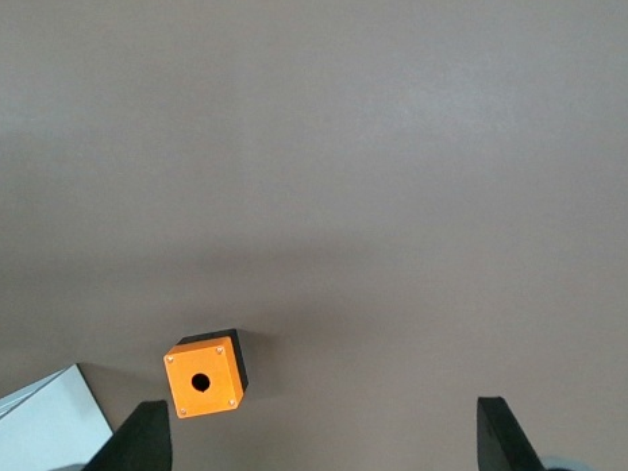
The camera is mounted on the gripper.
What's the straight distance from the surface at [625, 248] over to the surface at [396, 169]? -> 0.299 meters
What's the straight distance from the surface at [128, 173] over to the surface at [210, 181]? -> 0.100 meters
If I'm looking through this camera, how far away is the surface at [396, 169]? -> 0.622 meters
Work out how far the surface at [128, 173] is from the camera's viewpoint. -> 0.654 meters
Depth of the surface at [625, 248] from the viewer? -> 0.609 meters
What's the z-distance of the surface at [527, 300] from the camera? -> 0.630 meters
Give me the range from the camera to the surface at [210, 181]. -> 0.646 meters
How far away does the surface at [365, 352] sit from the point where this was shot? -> 0.659 meters
